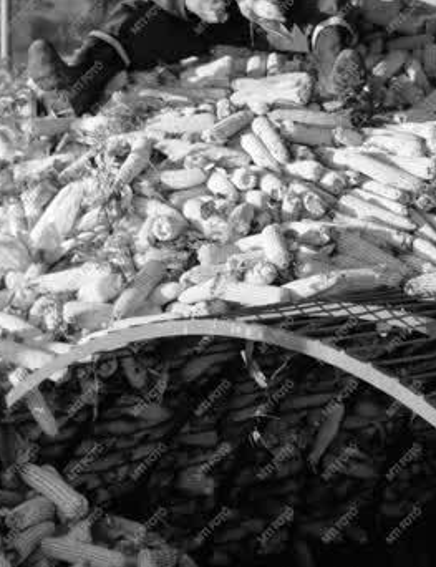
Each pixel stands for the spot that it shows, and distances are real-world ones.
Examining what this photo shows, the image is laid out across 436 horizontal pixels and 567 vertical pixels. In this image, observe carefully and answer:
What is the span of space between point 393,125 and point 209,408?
1.61m

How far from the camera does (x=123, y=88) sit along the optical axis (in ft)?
24.5

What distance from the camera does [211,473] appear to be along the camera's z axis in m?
6.86

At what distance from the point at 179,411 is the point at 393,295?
1.18m

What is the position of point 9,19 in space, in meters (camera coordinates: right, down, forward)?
(-1.55, -1.96, 11.30)

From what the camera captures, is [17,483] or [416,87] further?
[416,87]

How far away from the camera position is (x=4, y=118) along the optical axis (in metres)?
7.56

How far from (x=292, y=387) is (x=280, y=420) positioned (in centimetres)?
17

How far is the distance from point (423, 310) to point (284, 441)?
4.66ft

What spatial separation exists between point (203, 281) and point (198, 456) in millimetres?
971

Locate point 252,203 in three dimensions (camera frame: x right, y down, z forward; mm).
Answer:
(149, -344, 6507)

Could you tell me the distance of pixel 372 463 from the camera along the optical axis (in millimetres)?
7176

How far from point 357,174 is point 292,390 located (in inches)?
39.3

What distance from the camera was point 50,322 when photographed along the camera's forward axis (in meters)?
6.32

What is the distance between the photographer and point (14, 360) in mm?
6245

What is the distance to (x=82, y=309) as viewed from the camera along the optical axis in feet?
20.5

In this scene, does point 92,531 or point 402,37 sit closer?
point 92,531

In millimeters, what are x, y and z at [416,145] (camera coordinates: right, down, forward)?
(898, -625, 6841)

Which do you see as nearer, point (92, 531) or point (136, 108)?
point (92, 531)

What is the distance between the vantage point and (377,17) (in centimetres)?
806

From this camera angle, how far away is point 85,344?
19.0 feet
